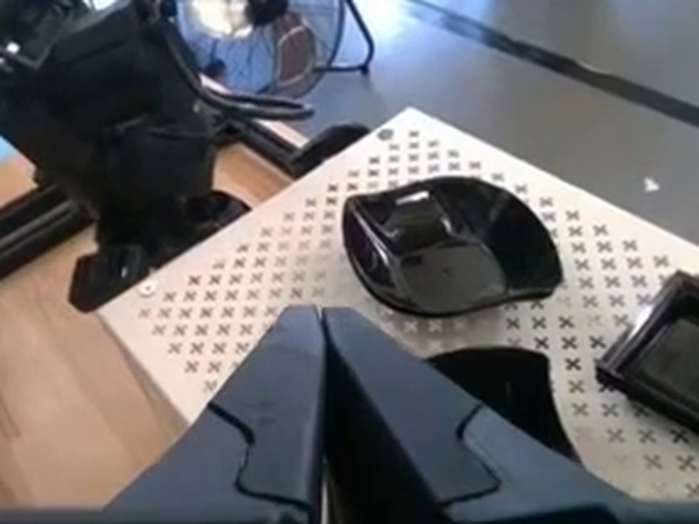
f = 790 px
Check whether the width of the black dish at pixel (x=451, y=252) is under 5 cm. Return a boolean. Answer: False
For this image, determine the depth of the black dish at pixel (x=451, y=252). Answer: 37.2 cm
